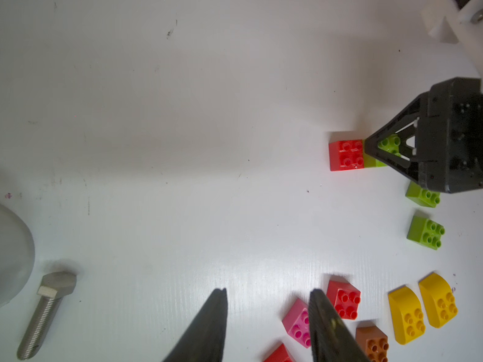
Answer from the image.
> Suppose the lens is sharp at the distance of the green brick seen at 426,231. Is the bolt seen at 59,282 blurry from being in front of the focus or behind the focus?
In front of the focus
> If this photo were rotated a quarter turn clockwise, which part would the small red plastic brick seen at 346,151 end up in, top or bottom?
Bottom
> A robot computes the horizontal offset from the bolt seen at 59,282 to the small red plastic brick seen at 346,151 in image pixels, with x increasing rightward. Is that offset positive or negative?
Positive
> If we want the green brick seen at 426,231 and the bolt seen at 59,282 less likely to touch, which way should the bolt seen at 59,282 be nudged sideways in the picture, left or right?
Left
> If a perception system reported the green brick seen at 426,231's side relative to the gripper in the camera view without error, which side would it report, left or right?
Right
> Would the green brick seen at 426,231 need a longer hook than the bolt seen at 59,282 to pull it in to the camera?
Yes
